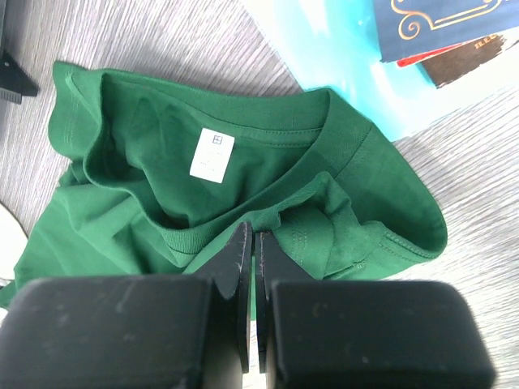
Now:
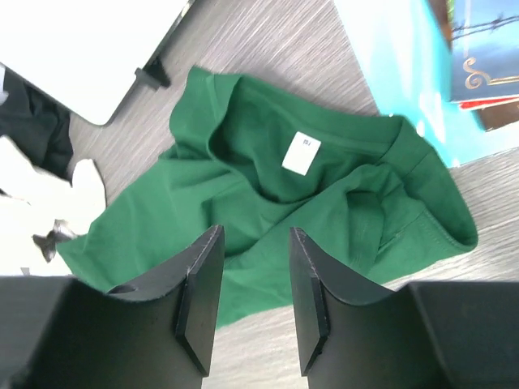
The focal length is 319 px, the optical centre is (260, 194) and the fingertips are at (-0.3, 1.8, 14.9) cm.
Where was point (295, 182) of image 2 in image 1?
[210, 193]
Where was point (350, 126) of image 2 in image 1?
[265, 112]
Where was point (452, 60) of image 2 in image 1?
[375, 1]
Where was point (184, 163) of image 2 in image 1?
[82, 190]
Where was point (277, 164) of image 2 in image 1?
[183, 173]
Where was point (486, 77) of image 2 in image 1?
[426, 18]
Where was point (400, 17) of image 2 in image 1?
out of view
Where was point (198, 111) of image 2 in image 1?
[81, 120]
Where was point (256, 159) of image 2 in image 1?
[149, 173]
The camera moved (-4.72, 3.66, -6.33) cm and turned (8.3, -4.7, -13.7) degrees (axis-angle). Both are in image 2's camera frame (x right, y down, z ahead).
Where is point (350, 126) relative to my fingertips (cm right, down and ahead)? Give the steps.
Same point in image 1: (265, 112)
Lens distortion: small
With the camera's turn undone = (265, 112) rotated by (-8.3, 4.7, 13.7) degrees = (304, 166)
Parallax in x = 304 - 350 = -46 px
Pixels from centre = 304 - 260 = 44 px
Depth = (focal length · move right - pixels from centre · move ahead) / parallax = (319 · (-4.72) - 44 · (-6.33)) / (-46) = (-1505.68 - (-278.52)) / (-46) = -1227.16 / (-46) = 26.7 cm
Right of the camera = (x - centre x) · depth / focal length = (350 - 260) · 26.7 / 319 = 7.5 cm
Down from the camera = (y - centre y) · depth / focal length = (126 - 194) · 26.7 / 319 = -5.7 cm
Offset = (right, down, depth) - fingertips = (7.5, -5.7, 26.7) - (-0.3, 1.8, 14.9) = (7.8, -7.5, 11.8) cm
Between the fingers? no
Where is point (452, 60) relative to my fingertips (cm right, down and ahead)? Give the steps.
Same point in image 1: (375, 1)
Lens distortion: small
With the camera's turn undone = (375, 1) rotated by (-8.3, 4.7, 13.7) degrees = (433, 87)
Parallax in y = 87 - 60 = 27 px
Pixels from centre = 87 - 194 = -107 px
Depth = (focal length · move down - pixels from centre · move ahead) / parallax = (319 · 3.66 - (-107) · (-6.33)) / 27 = (1167.54 - 677.31) / 27 = 490.23 / 27 = 18.2 cm
Right of the camera ≈ 11.1 cm
Down from the camera ≈ -7.8 cm
Offset = (right, down, depth) - fingertips = (11.1, -7.8, 18.2) - (-0.3, 1.8, 14.9) = (11.4, -9.6, 3.3) cm
Between the fingers? no
